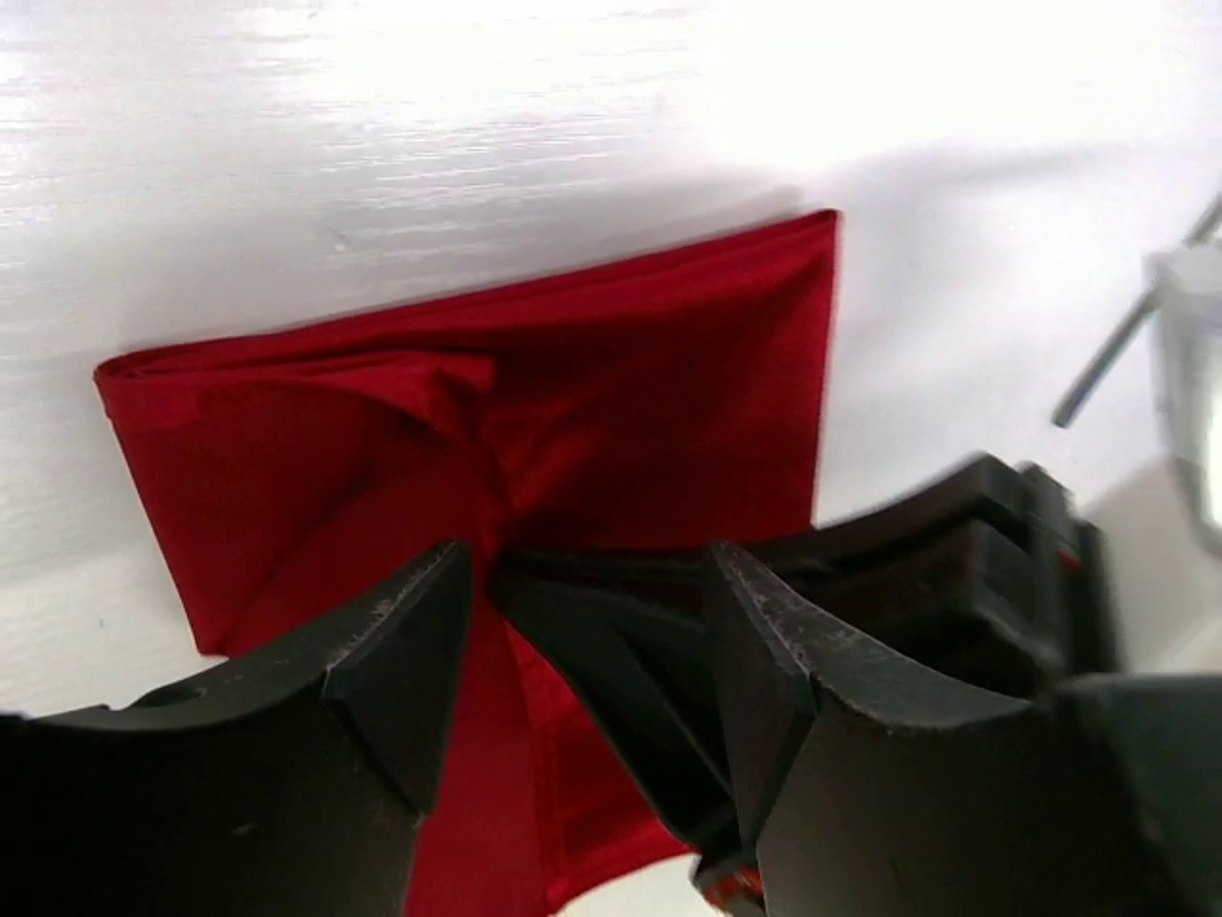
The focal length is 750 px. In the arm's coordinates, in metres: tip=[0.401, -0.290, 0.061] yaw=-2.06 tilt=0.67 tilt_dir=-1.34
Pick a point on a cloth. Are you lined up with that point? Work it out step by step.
Cloth: pixel (631, 402)
Going straight down, the gripper lands at: (500, 467)
Error right in the image ~ 0.038 m
Error up in the image ~ 0.010 m
Image right, in the arm's axes = (cos(yaw), sin(yaw)) = (cos(-2.06), sin(-2.06)) = (-0.470, -0.883)
Image up, in the arm's axes = (-sin(yaw), cos(yaw)) = (0.883, -0.470)
Move = error right * image right + error up * image up = 0.038 * (-0.470, -0.883) + 0.010 * (0.883, -0.470) = (-0.009, -0.038) m
Target = tip + move = (0.401, -0.290) + (-0.009, -0.038) = (0.392, -0.328) m
Length of the move = sqrt((-0.009)**2 + (-0.038)**2) = 0.039 m
Lined up (within 0.02 m)? 0.039 >= 0.02, so no
